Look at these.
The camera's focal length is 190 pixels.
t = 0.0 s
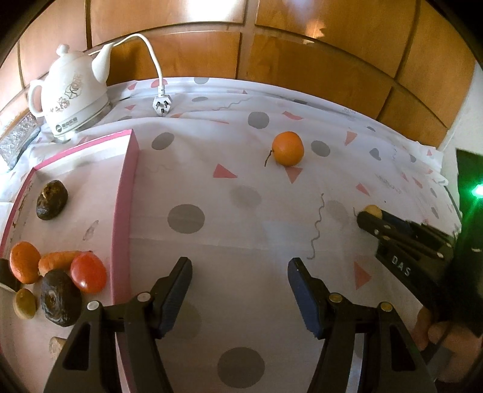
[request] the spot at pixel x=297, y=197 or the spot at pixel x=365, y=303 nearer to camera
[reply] spot at pixel x=365, y=303
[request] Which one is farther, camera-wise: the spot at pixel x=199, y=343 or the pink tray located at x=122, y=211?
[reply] pink tray located at x=122, y=211
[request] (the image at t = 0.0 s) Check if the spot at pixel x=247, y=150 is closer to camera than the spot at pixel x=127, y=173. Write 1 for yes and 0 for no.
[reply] 0
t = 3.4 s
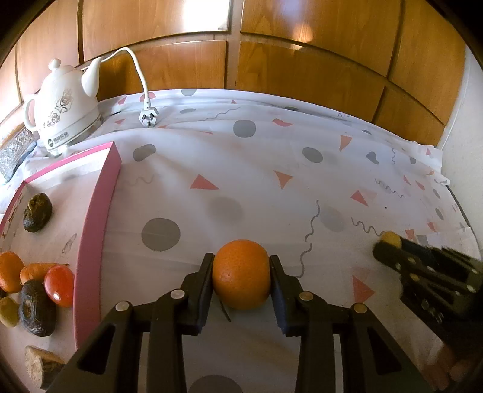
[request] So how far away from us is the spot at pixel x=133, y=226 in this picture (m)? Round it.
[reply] 0.13
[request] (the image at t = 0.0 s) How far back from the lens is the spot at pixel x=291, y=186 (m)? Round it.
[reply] 0.19
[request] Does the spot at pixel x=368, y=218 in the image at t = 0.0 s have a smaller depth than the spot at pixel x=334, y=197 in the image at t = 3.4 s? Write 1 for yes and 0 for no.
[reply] 1
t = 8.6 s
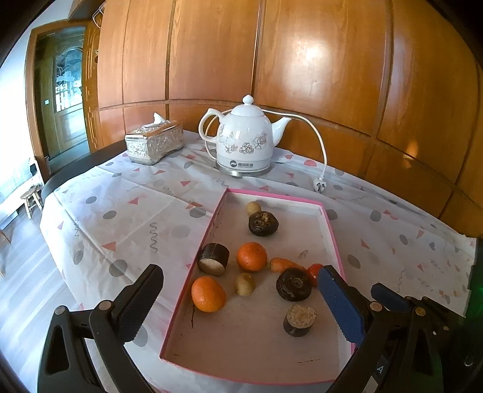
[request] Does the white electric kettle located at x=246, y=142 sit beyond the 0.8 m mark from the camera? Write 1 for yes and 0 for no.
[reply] 0
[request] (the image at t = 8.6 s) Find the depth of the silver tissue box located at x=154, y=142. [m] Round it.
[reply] 0.47
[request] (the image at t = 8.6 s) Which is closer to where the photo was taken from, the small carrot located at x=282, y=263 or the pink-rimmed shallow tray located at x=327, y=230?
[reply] small carrot
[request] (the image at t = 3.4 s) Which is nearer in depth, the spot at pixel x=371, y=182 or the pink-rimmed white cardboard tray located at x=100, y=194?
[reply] pink-rimmed white cardboard tray located at x=100, y=194
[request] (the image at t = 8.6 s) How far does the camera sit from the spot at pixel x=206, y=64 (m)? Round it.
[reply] 0.49
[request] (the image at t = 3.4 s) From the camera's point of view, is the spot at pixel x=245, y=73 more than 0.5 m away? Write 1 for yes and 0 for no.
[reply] 0
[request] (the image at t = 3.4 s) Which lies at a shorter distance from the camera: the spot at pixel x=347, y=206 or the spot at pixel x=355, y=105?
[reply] spot at pixel x=347, y=206
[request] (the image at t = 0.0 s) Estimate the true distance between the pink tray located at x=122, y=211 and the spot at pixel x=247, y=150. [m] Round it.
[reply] 0.15
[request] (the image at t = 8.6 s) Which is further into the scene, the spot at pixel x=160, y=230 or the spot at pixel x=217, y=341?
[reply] spot at pixel x=160, y=230
